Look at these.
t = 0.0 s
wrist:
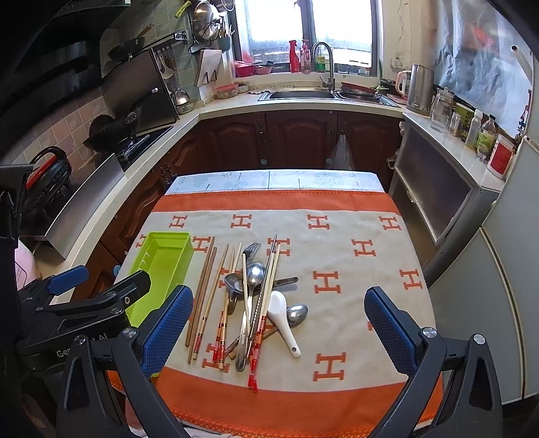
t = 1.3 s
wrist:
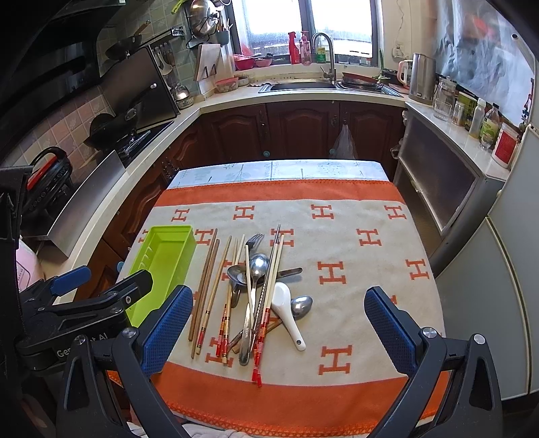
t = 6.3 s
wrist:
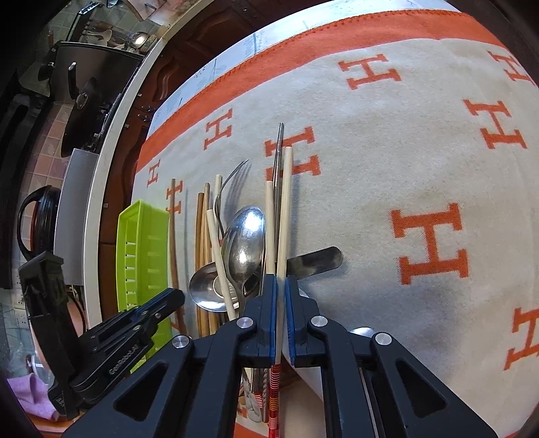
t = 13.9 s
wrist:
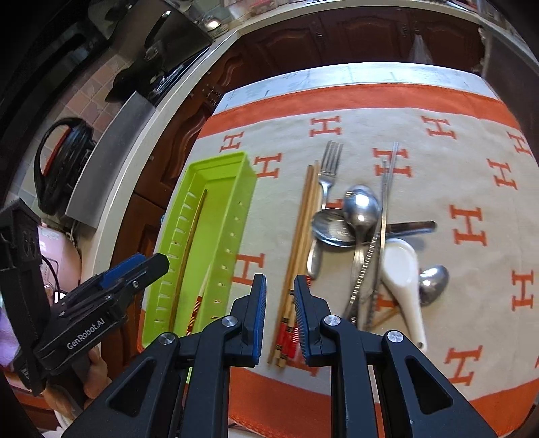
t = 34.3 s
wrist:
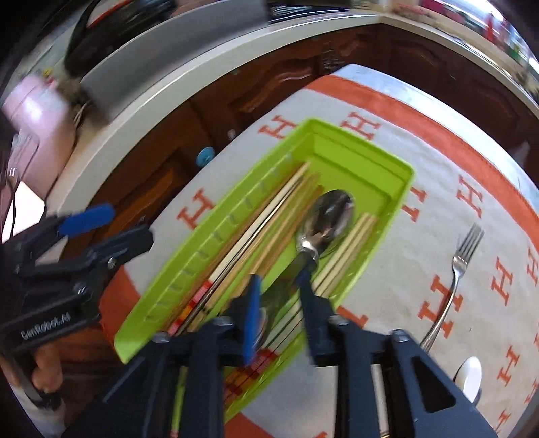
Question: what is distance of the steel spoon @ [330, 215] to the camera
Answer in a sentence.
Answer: The camera is 0.159m from the steel spoon @ [330, 215].

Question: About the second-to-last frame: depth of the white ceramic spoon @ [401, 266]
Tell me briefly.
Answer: Approximately 0.164m.

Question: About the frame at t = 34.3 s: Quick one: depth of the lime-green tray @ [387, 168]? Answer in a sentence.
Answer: It's 0.166m away.

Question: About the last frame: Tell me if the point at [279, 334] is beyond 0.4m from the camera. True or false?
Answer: False.

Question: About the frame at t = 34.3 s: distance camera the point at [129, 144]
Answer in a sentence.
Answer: Its depth is about 0.196m.

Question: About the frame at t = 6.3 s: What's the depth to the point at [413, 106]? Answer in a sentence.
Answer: I'd estimate 0.105m.

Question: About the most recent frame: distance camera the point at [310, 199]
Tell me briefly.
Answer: 0.195m.

